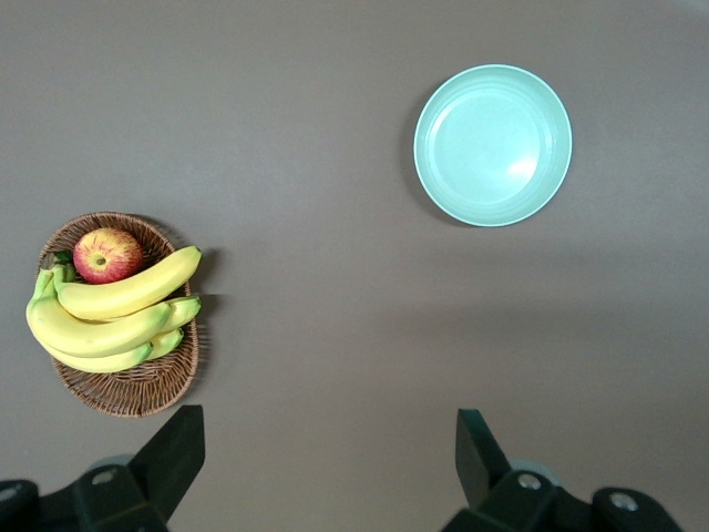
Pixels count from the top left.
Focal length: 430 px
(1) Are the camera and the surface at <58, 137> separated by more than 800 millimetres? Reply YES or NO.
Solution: NO.
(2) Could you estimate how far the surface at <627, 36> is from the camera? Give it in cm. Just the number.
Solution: 54.1
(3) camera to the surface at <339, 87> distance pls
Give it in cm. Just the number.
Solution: 55.3
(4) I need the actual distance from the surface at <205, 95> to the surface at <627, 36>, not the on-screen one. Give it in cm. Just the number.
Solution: 54.6
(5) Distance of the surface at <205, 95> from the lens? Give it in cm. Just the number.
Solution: 55.6
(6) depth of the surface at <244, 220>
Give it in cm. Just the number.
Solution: 57.7
